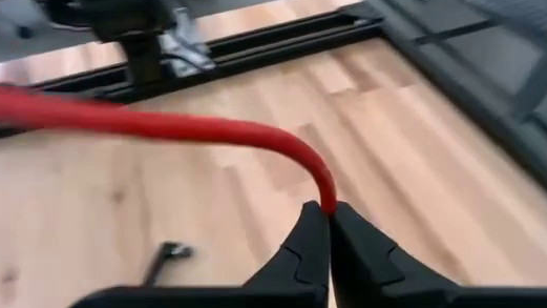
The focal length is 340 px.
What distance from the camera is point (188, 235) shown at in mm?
354

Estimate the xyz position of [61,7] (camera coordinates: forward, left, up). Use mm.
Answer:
(2177, 1296, 894)

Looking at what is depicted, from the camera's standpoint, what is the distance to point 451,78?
1.516 feet

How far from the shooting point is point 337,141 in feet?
1.388

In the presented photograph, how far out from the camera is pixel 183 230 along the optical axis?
0.359 m

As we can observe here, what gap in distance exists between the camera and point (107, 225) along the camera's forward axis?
369 mm

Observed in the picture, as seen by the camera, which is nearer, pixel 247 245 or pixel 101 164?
pixel 247 245

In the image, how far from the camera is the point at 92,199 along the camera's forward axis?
0.392 meters

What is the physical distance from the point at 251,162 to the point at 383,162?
0.158m

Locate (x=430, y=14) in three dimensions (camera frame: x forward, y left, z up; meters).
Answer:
(2.105, -1.001, 0.886)

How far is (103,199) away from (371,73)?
397mm

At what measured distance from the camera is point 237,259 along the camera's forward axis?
1.095 feet

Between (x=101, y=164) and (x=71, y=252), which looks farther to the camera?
(x=101, y=164)

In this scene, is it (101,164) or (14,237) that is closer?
(14,237)

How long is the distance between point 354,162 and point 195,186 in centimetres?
18.7

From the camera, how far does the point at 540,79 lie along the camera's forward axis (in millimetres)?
1108

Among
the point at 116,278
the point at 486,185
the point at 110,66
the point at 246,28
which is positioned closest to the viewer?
the point at 116,278

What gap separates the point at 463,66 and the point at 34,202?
76.28 inches

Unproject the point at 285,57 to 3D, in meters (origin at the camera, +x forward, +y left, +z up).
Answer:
(0.534, -0.019, 0.150)

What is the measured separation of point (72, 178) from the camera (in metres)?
0.414

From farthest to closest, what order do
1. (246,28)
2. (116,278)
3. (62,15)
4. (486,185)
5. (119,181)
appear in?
(62,15), (246,28), (119,181), (486,185), (116,278)

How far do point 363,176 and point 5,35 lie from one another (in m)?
2.584

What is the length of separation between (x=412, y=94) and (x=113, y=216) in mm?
410
